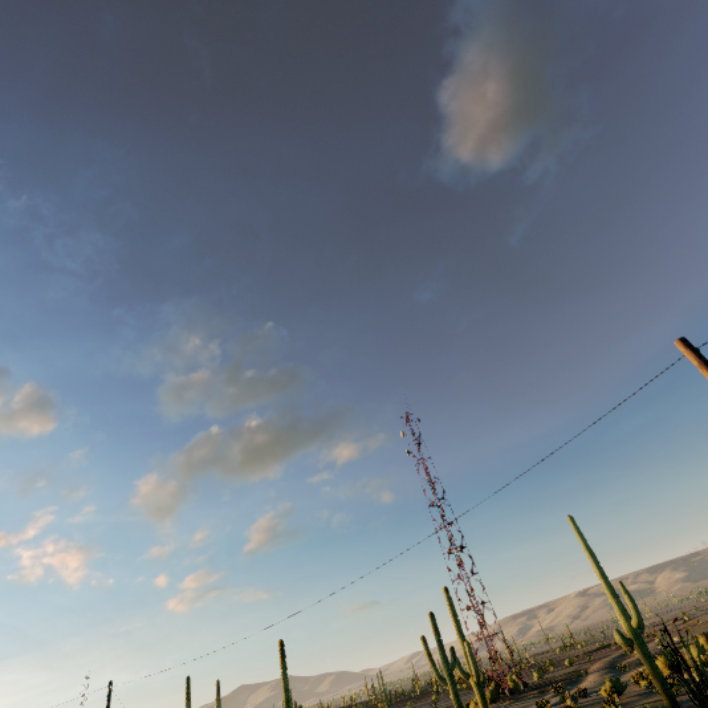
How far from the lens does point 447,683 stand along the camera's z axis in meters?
30.3

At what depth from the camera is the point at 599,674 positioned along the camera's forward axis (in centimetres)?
6331

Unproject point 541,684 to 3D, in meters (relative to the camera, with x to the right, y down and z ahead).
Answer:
(32.25, 56.39, 72.56)

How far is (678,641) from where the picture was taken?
75196mm

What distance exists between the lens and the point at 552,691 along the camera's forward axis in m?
61.1

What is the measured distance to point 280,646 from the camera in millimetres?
34741

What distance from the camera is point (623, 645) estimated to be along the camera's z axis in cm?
2391

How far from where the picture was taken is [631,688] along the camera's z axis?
37552mm

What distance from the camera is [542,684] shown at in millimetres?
72113

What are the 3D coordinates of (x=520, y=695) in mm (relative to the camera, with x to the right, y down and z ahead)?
(26979, 54824, 68530)

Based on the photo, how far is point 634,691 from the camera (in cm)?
3537
